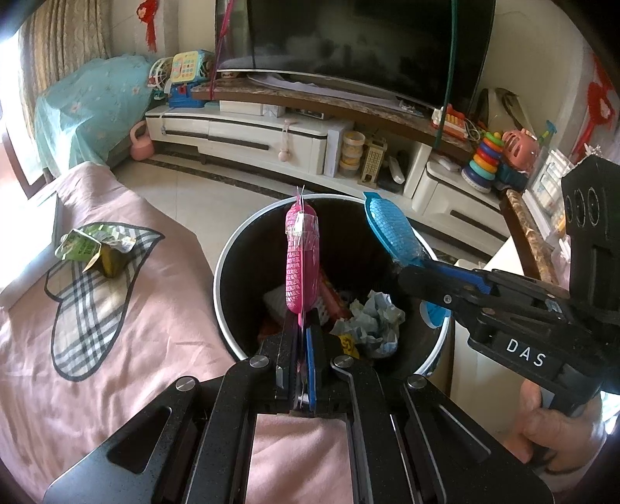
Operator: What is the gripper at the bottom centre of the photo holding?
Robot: It is holding a long pink wrapper.
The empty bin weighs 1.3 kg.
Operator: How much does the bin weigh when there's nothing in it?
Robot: 1.3 kg
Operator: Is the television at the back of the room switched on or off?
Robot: switched off
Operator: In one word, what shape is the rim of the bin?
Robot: Round
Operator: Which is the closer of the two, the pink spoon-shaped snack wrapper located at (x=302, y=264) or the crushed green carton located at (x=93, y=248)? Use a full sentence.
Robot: Comparing how far the pink spoon-shaped snack wrapper located at (x=302, y=264) and the crushed green carton located at (x=93, y=248) are from the camera, the nearer is the pink spoon-shaped snack wrapper.
